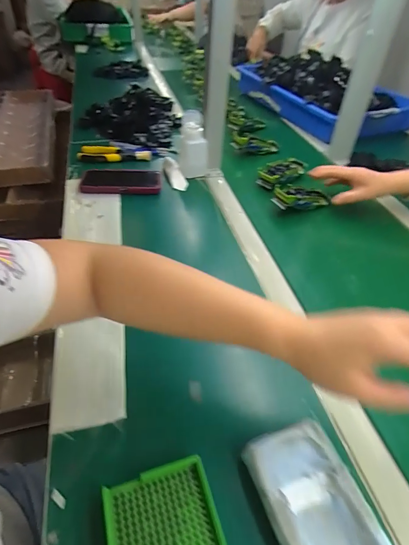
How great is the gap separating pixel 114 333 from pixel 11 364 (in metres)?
0.389

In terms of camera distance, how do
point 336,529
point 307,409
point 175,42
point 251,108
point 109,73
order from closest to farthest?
point 336,529 → point 307,409 → point 251,108 → point 109,73 → point 175,42

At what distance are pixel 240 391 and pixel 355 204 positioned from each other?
1.455 ft

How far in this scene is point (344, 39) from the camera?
3.973 feet

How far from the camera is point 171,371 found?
44.5 cm

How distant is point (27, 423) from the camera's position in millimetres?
586

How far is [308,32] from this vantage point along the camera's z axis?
4.467 feet

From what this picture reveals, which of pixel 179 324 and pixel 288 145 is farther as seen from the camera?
pixel 288 145

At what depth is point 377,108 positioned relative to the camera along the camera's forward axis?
2.998ft

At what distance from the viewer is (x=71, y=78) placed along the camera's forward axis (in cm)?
177.4

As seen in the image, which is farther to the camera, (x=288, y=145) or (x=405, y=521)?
(x=288, y=145)

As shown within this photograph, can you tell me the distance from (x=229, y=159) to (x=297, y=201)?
1.098 feet

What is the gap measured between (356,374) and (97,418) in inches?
10.55

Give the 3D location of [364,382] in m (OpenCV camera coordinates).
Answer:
(0.127, 0.087, 0.268)

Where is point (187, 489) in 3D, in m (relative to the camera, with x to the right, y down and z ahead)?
(-0.015, 0.201, 0.312)

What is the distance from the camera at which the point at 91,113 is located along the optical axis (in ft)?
2.981

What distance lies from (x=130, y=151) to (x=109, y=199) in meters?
0.192

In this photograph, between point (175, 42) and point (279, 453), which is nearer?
point (279, 453)

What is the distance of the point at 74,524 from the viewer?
11.80 inches

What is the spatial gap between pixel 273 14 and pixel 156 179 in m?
1.086

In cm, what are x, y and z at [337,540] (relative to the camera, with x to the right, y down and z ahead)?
(11.3, 22.7, 28.5)

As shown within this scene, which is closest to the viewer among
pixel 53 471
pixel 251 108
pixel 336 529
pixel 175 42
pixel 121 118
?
pixel 336 529

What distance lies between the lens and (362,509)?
29.7cm
